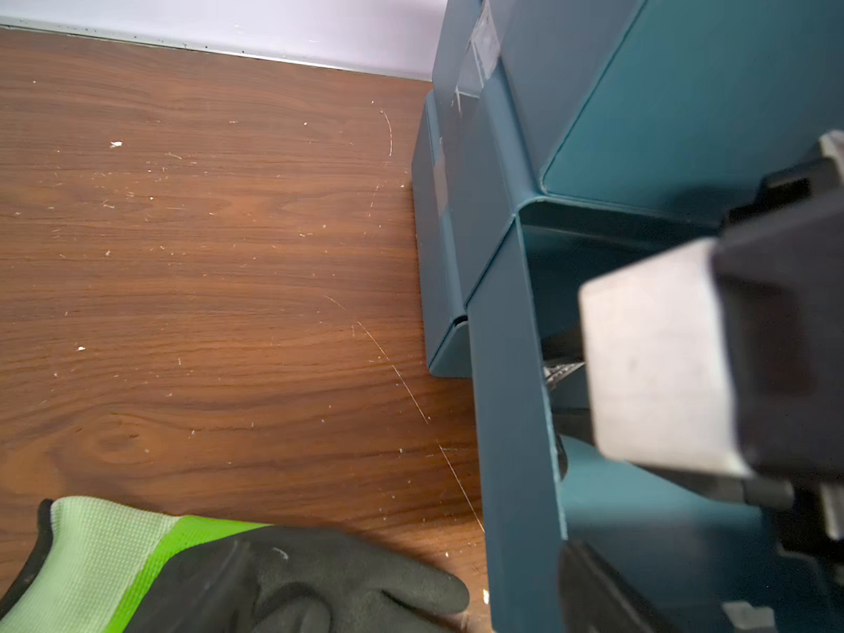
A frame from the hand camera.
Query: With depth held fixed, what translation aligns the gripper with the glove at pixel 124,570 (mm)? Roughly is fine. Return JSON. Use signs: + is right and down.
Result: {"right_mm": -135, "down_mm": 79}
Query: I need the approach-axis distance from the fingertips to the glove at pixel 124,570. [mm] Roughly is fine. Return JSON.
Result: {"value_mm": 44}
